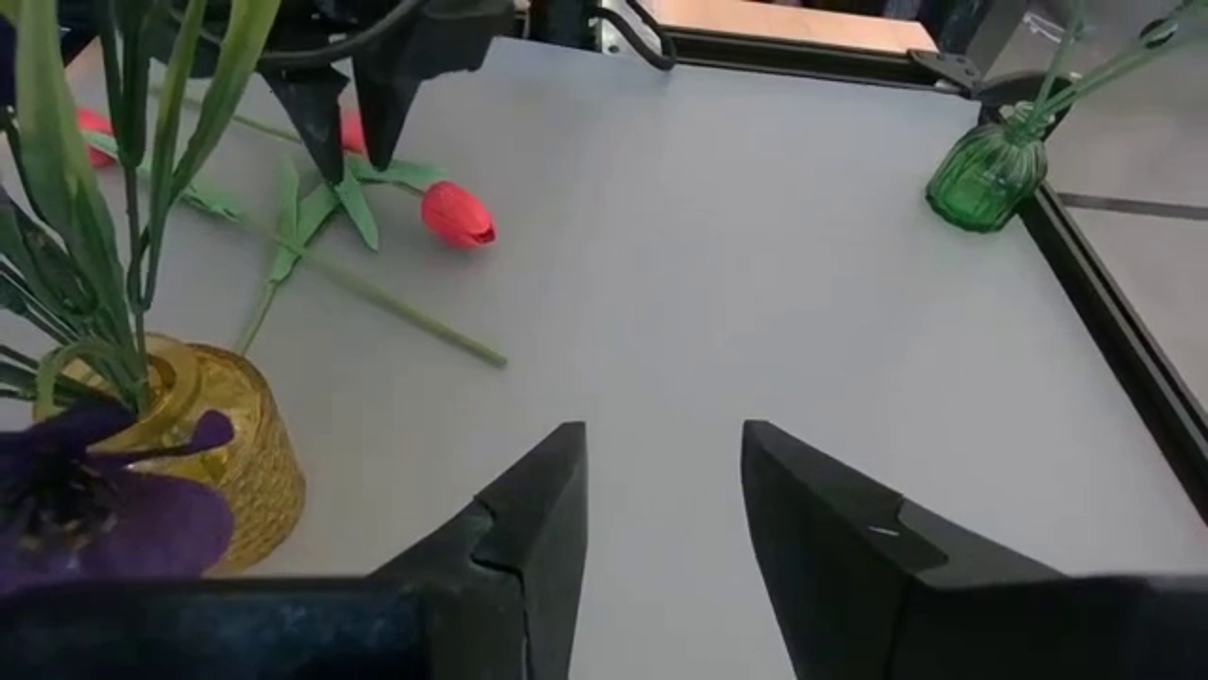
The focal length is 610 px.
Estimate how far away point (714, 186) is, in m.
0.436
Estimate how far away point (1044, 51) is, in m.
2.628
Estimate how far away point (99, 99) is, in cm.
40.5
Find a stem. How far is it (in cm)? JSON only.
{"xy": [380, 299], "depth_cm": 34.4}
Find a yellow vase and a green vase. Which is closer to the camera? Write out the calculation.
Yellow vase: pixel (202, 378), depth ≈ 20.7 cm
Green vase: pixel (991, 170), depth ≈ 42.4 cm
Depths: 20.7 < 42.4
Answer: yellow vase
